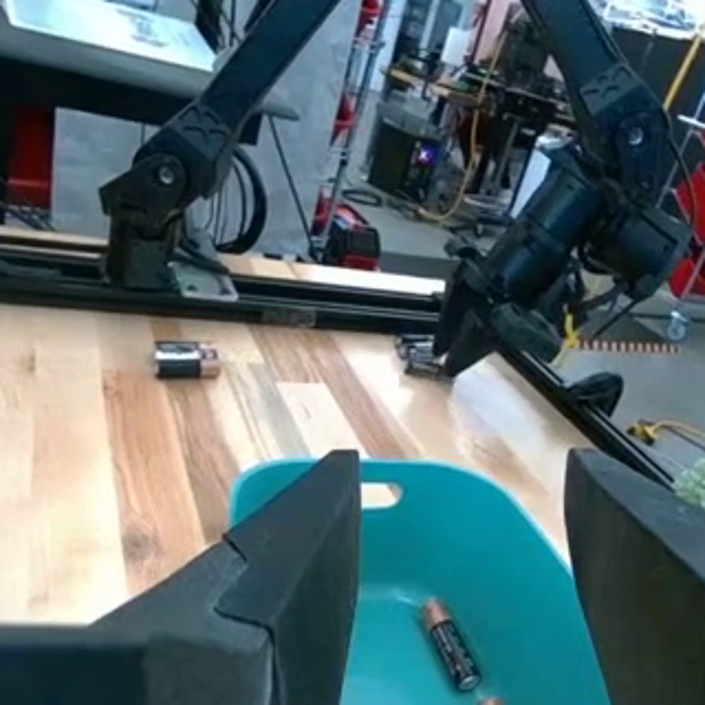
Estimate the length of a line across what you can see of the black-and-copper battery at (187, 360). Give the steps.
Actual size ~ 4.9 cm
Edges: (155, 360), (219, 360)
Size in pixels = 219 - 155 = 64 px
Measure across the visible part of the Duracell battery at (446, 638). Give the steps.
Actual size ~ 5.0 cm
Edges: (427, 600), (471, 689)
Size in pixels = sqrt((471 - 427)**2 + (689 - 600)**2) = 99 px
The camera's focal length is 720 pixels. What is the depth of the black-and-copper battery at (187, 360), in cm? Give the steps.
Distance from the camera = focal length * actual size / size in pixels = 720 * 4.9 / 64 = 55.1 cm
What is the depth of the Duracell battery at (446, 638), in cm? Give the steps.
Distance from the camera = focal length * actual size / size in pixels = 720 * 5.0 / 99 = 36.4 cm
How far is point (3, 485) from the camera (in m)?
0.39
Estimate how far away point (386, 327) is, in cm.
72.5
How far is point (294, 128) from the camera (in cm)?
228.0
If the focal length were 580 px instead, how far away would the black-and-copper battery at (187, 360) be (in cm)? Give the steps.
Distance from the camera = focal length * actual size / size in pixels = 580 * 4.9 / 64 = 44.4 cm
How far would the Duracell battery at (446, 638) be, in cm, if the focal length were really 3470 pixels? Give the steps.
Distance from the camera = focal length * actual size / size in pixels = 3470 * 5.0 / 99 = 175.3 cm
